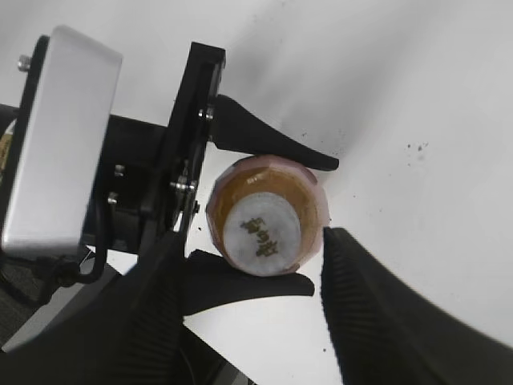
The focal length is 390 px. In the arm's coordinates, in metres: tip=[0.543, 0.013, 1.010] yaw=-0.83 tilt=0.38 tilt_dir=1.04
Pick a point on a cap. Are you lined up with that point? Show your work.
Cap: pixel (263, 227)
Going straight down, the gripper lands at: (259, 247)
Gap right in the image: about 0.001 m
Gap up in the image: about 0.007 m
Image right, in the arm's axes = (cos(yaw), sin(yaw)) = (cos(-0.83), sin(-0.83)) = (0.675, -0.738)
Image up, in the arm's axes = (-sin(yaw), cos(yaw)) = (0.738, 0.675)
Move = gap right * image right + gap up * image up = 0.001 * (0.675, -0.738) + 0.007 * (0.738, 0.675) = (0.006, 0.004) m
Goal = tip + move = (0.543, 0.013) + (0.006, 0.004) = (0.549, 0.017) m
Distance to move = sqrt(0.006^2 + 0.004^2) = 0.007 m
Lined up (within 0.02 m)? 0.007 < 0.02, so yes
